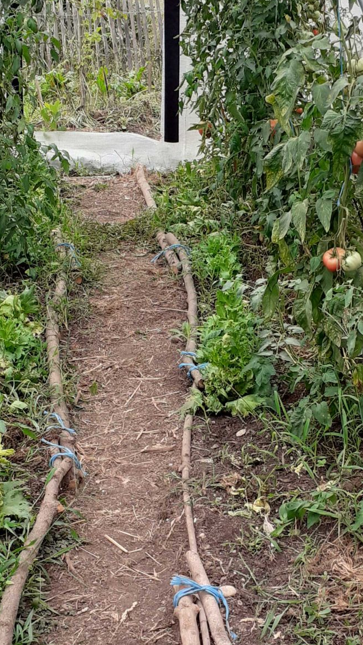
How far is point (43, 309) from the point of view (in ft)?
13.7

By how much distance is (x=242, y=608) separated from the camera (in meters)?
2.49

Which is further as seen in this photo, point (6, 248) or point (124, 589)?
point (6, 248)

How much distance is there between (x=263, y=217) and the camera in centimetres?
396

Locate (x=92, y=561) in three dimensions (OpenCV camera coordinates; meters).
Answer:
(-0.26, 0.69, 2.79)

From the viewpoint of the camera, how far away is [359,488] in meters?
2.78

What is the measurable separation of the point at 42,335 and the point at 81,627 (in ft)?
5.45

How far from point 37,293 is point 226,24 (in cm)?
157

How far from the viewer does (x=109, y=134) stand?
7.65 m

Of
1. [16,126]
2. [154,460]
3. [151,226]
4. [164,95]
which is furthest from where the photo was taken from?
[164,95]

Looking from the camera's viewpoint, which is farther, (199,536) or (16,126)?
(16,126)

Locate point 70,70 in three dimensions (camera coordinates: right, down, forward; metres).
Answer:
(-1.00, -2.28, 8.76)

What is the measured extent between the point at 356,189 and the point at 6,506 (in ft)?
4.40

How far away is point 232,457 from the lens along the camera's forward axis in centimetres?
315

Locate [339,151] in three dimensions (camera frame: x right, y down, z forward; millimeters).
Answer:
(404, -438, 2426)

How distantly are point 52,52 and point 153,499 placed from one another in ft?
6.66

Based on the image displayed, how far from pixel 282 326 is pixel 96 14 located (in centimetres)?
568

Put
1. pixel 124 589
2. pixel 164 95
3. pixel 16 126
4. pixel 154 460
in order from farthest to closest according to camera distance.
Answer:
pixel 164 95 > pixel 16 126 > pixel 154 460 > pixel 124 589

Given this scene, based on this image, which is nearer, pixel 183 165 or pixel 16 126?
pixel 16 126

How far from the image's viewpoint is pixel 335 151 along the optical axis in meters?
2.43

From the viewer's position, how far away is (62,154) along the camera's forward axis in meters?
4.75

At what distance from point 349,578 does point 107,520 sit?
2.78 feet

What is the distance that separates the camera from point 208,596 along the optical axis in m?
2.48
